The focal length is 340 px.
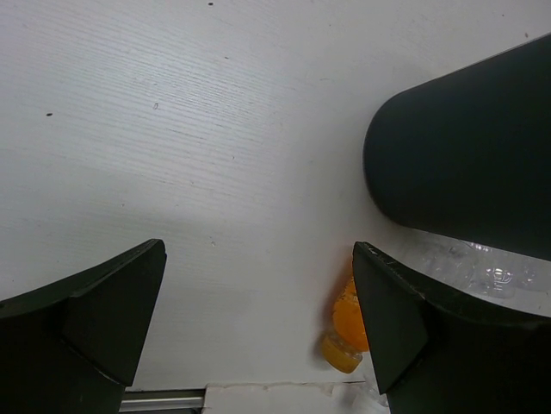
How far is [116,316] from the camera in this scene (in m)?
0.105

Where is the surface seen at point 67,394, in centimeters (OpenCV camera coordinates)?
(-4.9, 4.5, 8.1)

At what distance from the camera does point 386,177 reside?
1.070 ft

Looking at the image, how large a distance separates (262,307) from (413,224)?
17.5cm

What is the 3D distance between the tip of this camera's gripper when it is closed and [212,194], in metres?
0.155

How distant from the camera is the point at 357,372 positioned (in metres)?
0.377

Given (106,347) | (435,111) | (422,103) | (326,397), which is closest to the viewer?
(106,347)

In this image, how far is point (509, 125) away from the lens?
0.210 m

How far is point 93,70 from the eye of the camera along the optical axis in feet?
0.822

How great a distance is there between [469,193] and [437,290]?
0.622 ft

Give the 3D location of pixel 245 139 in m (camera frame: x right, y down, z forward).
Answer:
(-0.021, -0.064, 0.304)

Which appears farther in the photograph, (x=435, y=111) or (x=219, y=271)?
(x=219, y=271)

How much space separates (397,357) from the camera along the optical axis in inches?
3.81

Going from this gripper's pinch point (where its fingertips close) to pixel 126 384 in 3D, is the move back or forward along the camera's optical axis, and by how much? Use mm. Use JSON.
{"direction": "back", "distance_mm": 36}

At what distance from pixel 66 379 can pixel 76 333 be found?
0.010 m

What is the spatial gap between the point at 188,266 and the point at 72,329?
21.1cm

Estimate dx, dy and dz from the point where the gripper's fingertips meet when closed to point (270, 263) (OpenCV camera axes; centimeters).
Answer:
(0.7, 3.4, 17.4)

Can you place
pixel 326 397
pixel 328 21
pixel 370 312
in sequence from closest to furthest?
1. pixel 370 312
2. pixel 328 21
3. pixel 326 397

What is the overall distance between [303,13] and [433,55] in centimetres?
17.4

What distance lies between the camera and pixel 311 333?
0.349m

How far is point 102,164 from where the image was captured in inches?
10.15

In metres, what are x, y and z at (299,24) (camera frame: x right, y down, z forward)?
(0.028, -0.175, 0.316)

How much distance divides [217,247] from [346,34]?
0.247m

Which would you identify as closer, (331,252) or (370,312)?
(370,312)

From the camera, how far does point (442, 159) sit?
260 millimetres

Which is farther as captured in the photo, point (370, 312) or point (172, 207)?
point (172, 207)

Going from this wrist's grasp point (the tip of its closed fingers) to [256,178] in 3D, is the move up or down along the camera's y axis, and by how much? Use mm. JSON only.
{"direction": "up", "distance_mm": 46}
